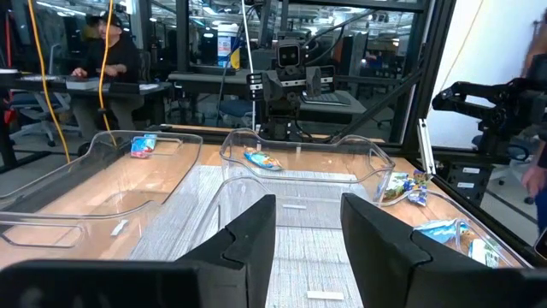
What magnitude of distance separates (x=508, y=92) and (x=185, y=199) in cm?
83.3

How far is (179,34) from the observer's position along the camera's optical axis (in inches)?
41.75

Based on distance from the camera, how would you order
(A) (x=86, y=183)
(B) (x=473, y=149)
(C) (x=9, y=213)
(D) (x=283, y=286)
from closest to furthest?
(D) (x=283, y=286), (C) (x=9, y=213), (A) (x=86, y=183), (B) (x=473, y=149)

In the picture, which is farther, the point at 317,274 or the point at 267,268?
the point at 317,274

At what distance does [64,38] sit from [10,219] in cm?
385.0

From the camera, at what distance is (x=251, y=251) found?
63mm

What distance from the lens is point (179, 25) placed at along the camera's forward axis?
1.050 m

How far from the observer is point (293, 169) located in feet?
2.066

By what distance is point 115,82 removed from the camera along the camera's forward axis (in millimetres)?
1917

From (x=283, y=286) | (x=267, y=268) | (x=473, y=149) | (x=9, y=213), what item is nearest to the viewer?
(x=267, y=268)

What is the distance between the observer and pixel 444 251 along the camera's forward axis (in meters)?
0.061

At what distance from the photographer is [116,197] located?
0.465 meters

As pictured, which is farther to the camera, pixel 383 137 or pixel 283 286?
pixel 383 137

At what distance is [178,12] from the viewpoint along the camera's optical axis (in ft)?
3.396

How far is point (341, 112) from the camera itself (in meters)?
1.018

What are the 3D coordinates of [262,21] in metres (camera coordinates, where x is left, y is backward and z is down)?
(0.059, -1.248, -0.612)

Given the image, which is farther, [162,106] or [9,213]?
[162,106]

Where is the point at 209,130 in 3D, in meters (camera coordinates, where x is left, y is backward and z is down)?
(0.196, -0.823, -0.079)

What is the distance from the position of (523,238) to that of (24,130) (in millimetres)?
4195

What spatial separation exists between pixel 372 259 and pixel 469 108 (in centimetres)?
95.1

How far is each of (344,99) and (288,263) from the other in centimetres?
95.4

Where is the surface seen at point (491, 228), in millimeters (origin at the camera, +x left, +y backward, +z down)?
(-359, -455, 119)

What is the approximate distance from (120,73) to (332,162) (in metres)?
2.019
